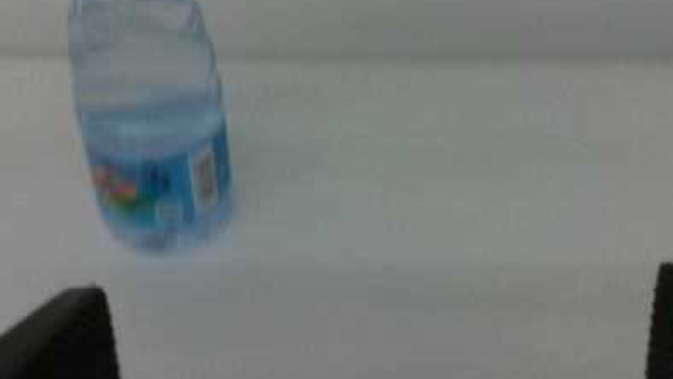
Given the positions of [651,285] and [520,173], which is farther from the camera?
[520,173]

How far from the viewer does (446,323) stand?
1.155ft

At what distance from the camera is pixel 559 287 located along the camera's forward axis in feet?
1.224

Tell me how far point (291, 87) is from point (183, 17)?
173mm

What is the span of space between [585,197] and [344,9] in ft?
0.813

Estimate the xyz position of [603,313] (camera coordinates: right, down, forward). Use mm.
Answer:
(124, 57, 361)

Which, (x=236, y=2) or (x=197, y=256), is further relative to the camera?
(x=236, y=2)

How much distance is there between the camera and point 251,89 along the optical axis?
1.672 ft

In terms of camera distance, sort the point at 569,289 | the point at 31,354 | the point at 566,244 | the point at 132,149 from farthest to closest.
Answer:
the point at 566,244
the point at 569,289
the point at 132,149
the point at 31,354

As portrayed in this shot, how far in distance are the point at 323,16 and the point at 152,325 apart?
31.9 centimetres

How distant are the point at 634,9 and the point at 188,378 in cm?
44.3

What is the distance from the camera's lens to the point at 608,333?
351 millimetres

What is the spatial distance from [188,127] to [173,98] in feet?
0.049

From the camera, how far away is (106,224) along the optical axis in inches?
15.00

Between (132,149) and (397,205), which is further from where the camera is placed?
(397,205)

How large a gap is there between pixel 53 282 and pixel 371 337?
5.85 inches

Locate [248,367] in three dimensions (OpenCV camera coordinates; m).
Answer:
(-0.037, 0.074, 0.327)

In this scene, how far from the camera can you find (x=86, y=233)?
39.0cm

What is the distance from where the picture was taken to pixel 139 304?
353mm

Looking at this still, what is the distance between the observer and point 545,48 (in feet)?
1.974

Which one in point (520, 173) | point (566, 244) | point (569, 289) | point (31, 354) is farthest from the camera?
point (520, 173)

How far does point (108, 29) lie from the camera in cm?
33.1

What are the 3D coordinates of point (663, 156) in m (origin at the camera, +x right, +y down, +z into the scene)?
(0.198, -0.020, 0.466)
